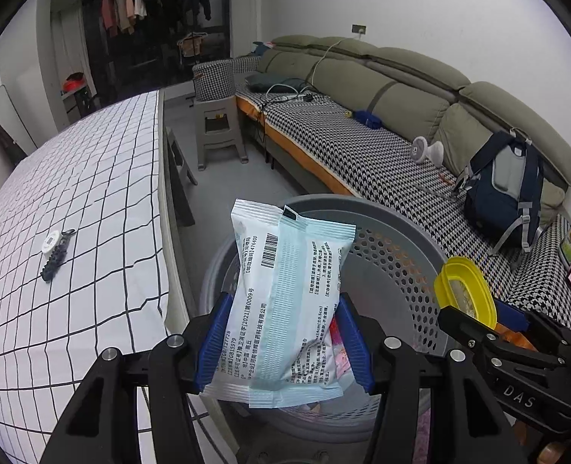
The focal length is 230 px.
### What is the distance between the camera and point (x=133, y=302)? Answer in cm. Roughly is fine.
15 cm.

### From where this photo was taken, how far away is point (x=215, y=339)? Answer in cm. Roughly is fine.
8 cm.

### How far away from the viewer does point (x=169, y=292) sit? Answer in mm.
156 mm.

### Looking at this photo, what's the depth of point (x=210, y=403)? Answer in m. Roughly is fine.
0.11 m.

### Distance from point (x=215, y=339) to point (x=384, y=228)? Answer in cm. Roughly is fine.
26 cm.

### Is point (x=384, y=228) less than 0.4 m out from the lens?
Yes.

